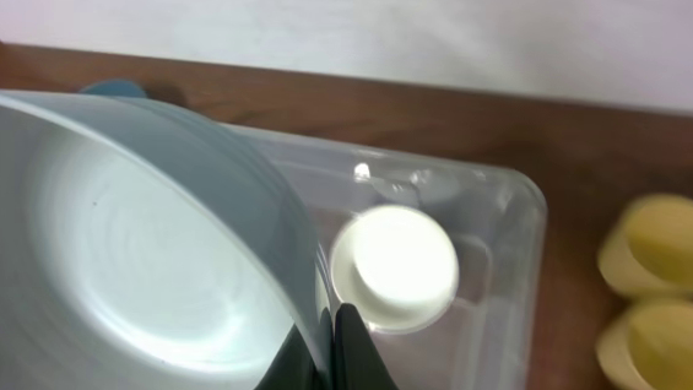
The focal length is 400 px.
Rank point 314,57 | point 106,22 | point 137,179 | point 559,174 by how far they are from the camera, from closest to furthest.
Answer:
point 137,179
point 559,174
point 314,57
point 106,22

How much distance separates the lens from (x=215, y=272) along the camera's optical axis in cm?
11.9

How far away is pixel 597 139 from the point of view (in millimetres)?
459

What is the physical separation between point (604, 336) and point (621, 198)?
146mm

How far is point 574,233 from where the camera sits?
1.380ft

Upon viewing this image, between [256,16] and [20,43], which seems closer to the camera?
[256,16]

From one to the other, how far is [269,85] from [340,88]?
0.11 metres

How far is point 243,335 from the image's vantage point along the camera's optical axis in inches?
4.91

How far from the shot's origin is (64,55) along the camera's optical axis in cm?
71.2

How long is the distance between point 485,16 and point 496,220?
0.20 meters

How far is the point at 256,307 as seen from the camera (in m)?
0.12

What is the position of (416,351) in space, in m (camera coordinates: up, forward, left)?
(-0.155, 0.399, -0.069)

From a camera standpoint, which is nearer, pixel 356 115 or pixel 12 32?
pixel 356 115

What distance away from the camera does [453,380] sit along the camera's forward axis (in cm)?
38.3

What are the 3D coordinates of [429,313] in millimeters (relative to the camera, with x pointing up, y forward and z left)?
(-107, 365, -75)

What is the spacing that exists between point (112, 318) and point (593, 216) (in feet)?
1.47

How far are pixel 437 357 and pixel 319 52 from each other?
387 mm

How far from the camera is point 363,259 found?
16.01 inches

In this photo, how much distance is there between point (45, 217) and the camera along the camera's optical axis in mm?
113

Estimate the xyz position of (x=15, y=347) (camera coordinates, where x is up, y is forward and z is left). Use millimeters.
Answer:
(-47, 115, 101)

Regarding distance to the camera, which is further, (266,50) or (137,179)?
(266,50)

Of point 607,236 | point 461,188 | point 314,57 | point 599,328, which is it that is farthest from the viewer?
point 314,57

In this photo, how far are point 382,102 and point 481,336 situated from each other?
309 mm
